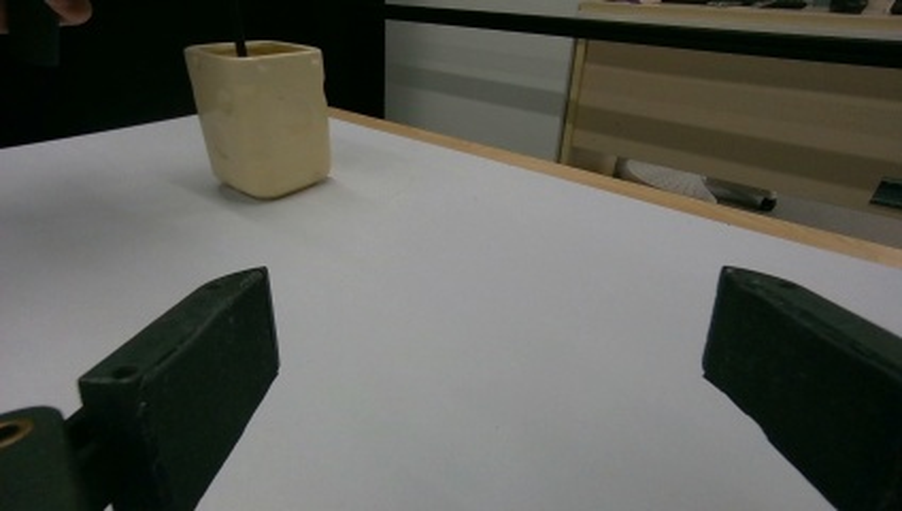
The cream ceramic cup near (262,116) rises 10.8 cm from the tabletop.
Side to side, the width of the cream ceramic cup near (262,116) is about 10.0 cm.
